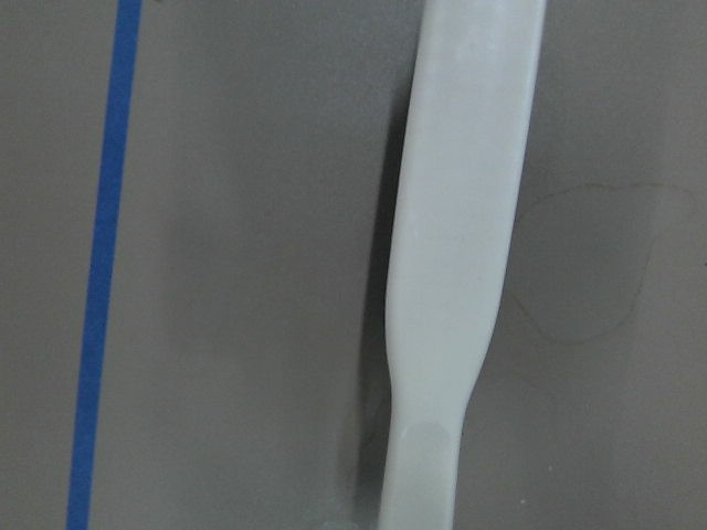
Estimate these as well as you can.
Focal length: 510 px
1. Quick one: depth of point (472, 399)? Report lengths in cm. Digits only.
22.7
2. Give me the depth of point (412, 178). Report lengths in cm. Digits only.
17.9
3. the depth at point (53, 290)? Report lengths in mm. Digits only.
224
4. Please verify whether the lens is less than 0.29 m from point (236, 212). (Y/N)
Y
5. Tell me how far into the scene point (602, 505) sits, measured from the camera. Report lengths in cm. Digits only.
23.1
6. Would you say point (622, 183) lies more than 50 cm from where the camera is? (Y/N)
N
